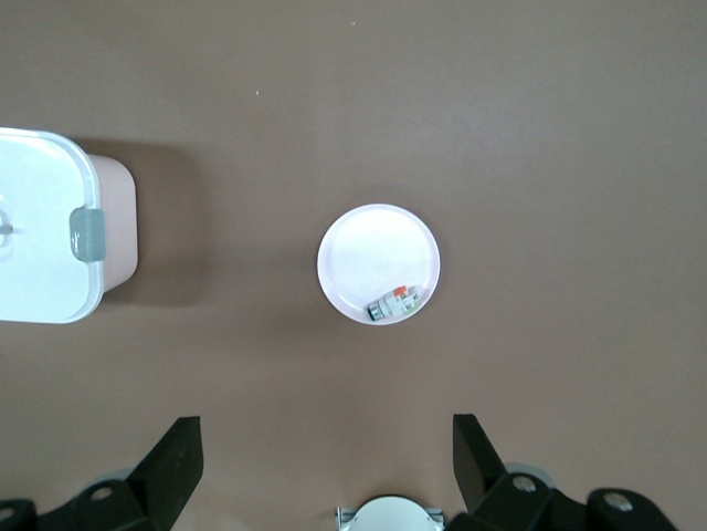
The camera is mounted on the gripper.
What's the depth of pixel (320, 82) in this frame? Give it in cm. 61.7 cm.
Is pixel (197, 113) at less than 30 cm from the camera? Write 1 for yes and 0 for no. 0
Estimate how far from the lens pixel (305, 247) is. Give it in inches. 26.2 in.
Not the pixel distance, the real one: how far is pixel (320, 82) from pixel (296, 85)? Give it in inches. 1.4 in.
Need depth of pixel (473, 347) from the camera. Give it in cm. 68.1 cm.
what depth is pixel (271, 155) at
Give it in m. 0.641 m.
